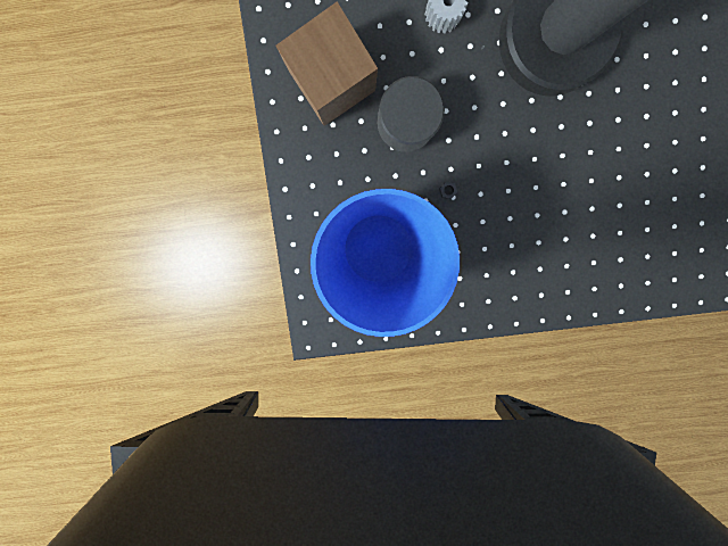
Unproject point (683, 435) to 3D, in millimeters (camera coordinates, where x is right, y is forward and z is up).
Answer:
(990, 1219, -503)

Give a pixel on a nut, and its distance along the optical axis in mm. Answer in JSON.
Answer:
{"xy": [453, 190], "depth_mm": 331}

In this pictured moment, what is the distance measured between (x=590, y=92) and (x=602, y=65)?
0.025m

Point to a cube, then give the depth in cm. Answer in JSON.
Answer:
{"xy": [329, 64], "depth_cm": 27.2}

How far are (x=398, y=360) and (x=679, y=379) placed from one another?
2.806 feet

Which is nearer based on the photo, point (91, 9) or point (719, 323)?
point (91, 9)

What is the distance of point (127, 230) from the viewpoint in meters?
1.114

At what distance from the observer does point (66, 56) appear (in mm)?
1043

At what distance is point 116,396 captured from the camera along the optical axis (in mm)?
1191

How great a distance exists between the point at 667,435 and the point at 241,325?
1348 millimetres

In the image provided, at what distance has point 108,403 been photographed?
47.00 inches

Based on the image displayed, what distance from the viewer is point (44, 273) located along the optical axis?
113.2 centimetres

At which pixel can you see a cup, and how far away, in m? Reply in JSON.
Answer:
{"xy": [385, 263], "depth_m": 0.341}

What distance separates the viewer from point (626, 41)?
318 mm

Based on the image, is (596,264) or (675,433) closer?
(596,264)

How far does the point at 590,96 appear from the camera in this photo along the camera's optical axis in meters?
0.325

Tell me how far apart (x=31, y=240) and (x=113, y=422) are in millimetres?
585

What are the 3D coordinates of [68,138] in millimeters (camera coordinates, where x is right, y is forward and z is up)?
(-807, 1075, 369)

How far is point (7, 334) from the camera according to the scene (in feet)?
3.803

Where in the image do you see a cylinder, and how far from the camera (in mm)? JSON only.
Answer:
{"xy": [410, 114], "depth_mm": 289}

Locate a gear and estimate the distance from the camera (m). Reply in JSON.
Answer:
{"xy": [444, 14], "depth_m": 0.295}

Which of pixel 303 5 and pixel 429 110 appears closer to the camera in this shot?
pixel 429 110
